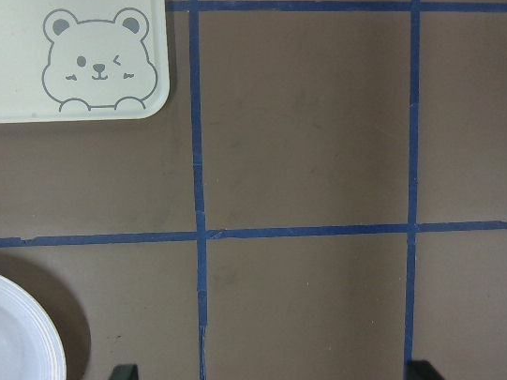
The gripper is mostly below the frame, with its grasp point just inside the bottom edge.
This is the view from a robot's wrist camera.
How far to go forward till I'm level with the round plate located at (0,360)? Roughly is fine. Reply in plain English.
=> That'd be 30 cm.
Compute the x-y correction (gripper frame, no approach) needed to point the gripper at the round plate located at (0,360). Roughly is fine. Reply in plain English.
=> Go 27 cm to the left and 13 cm down.
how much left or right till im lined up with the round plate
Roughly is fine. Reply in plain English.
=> 27 cm to the left.
